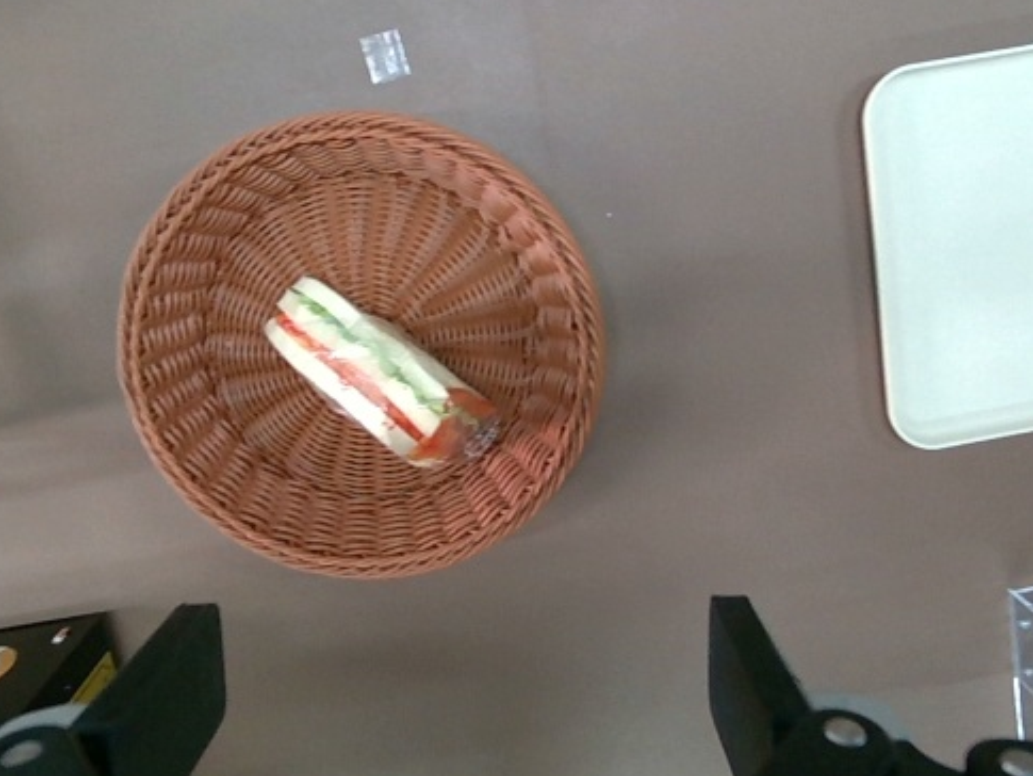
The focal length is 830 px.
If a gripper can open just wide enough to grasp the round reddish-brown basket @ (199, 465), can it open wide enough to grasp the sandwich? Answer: Yes
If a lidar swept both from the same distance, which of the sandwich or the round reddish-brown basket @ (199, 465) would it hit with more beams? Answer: The round reddish-brown basket
